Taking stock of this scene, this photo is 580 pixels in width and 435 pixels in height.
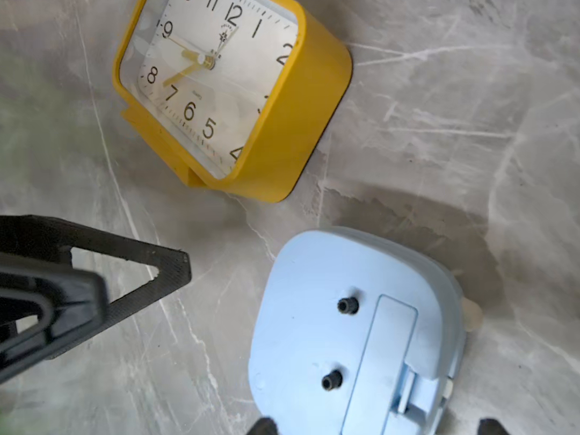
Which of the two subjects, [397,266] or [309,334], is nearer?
[397,266]

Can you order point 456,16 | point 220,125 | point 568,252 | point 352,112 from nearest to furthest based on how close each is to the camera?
1. point 568,252
2. point 456,16
3. point 352,112
4. point 220,125

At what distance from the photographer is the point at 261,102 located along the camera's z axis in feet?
0.676

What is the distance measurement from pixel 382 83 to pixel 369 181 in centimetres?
5.0

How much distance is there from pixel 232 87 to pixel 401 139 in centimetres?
10.2

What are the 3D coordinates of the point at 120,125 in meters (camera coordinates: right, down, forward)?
(-0.137, -0.071, 0.352)

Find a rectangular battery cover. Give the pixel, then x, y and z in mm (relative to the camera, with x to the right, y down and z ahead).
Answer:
(379,368), at (36, 55, 136)

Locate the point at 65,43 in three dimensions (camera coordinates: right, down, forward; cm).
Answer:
(-21.4, -16.0, 43.0)

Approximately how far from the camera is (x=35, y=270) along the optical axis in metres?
0.129

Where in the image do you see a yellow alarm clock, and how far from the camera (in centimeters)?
(224, 73), 22.8 centimeters

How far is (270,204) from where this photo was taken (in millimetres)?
235

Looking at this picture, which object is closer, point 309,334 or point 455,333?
point 455,333

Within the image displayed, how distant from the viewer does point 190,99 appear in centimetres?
24.4

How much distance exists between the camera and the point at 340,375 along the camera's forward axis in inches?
5.75

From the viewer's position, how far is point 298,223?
0.719 feet

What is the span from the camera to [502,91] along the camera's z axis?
151mm

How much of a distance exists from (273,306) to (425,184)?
3.61 inches

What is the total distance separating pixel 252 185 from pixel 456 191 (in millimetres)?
106

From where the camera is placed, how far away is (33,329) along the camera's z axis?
0.414ft
